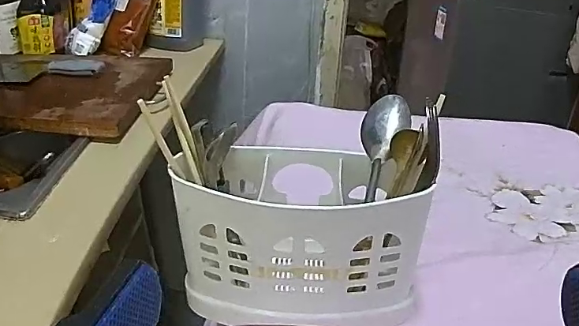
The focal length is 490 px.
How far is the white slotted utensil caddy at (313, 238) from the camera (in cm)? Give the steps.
Real span: about 17.3 cm
Edge pixels: (181, 232), (420, 243)
Apparent span = sqrt((420 - 181)^2 + (243 - 232)^2) = 239 px
Distance from the camera = focal length * real span / apparent span = 490 * 17.3 / 239 = 35.5 cm
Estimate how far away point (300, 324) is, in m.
0.35
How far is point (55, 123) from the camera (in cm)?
53.1
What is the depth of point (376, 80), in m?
2.06
